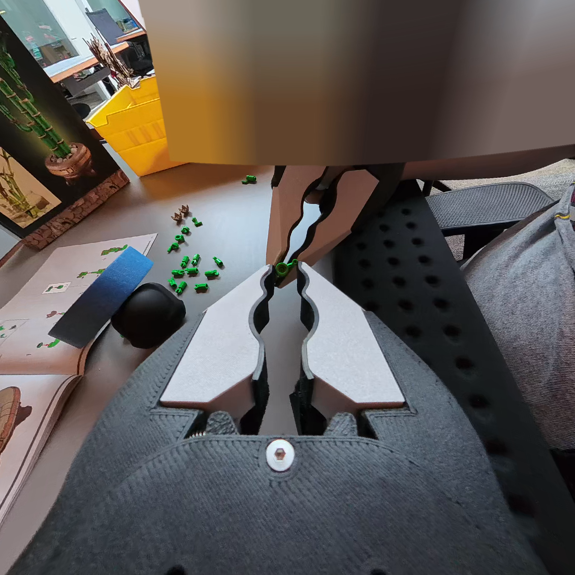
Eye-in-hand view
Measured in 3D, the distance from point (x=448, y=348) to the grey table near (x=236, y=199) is 30.9 centimeters.
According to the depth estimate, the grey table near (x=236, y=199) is 34.7 centimeters from the camera.
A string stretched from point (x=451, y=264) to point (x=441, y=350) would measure 7.5 centimeters.
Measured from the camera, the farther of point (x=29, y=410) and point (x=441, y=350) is point (x=29, y=410).
